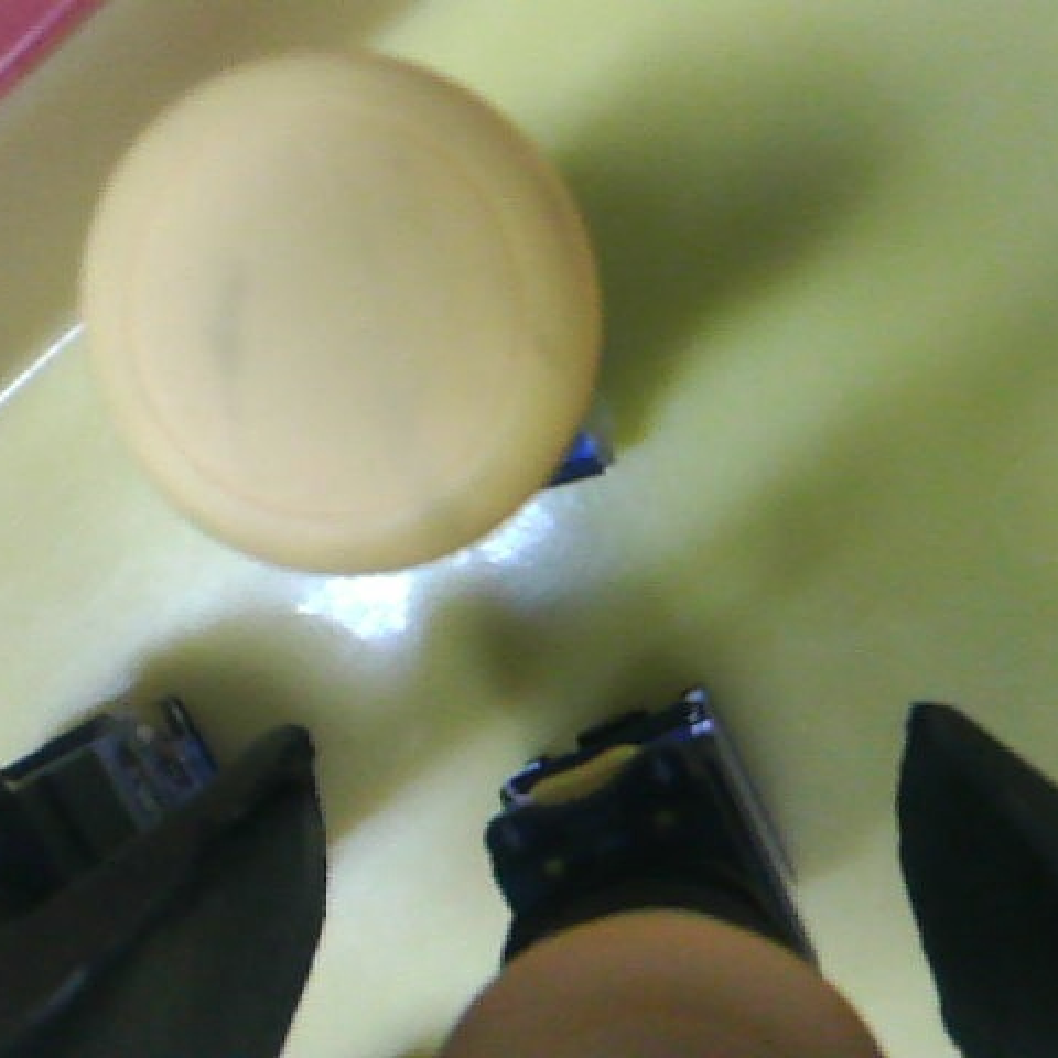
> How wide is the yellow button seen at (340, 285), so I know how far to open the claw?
1.5 inches
